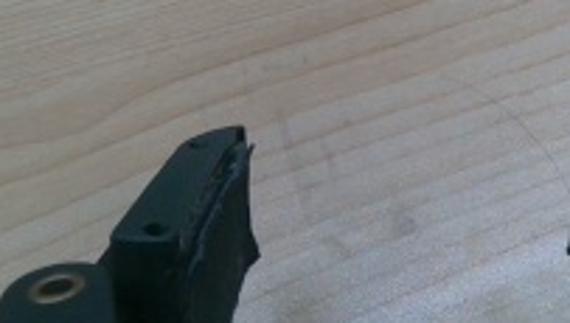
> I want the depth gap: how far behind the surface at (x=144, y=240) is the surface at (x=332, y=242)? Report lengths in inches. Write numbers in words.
Three inches.
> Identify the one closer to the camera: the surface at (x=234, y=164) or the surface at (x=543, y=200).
The surface at (x=234, y=164).
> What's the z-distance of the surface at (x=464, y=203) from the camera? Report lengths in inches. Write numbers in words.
Six inches.
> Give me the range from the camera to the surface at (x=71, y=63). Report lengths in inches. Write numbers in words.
Seven inches.
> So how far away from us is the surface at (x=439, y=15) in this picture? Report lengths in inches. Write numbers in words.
Seven inches.
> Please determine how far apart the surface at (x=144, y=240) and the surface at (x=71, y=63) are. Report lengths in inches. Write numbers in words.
Five inches.
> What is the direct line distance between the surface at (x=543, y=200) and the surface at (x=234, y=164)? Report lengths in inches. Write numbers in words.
Three inches.
